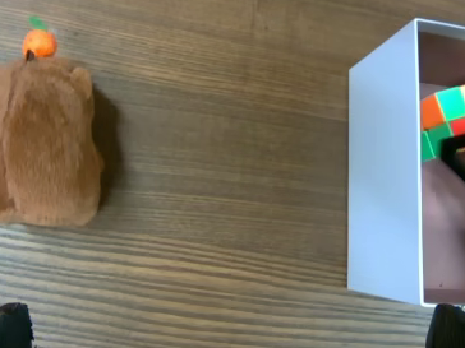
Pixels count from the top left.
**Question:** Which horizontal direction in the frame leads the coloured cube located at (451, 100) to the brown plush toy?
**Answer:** Left.

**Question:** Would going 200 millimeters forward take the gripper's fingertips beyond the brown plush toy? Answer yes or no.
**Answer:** Yes.

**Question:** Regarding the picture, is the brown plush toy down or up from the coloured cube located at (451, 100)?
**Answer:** Down.

